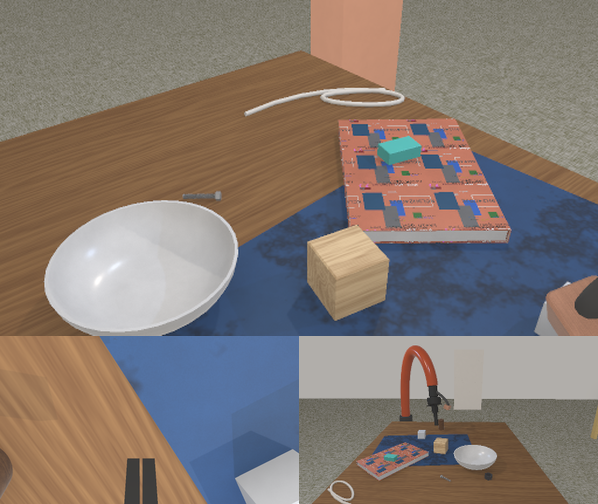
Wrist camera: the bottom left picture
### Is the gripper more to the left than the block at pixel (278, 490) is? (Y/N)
Y

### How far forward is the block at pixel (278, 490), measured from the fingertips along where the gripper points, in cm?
About 2.7 cm

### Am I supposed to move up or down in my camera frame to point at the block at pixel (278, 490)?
Down

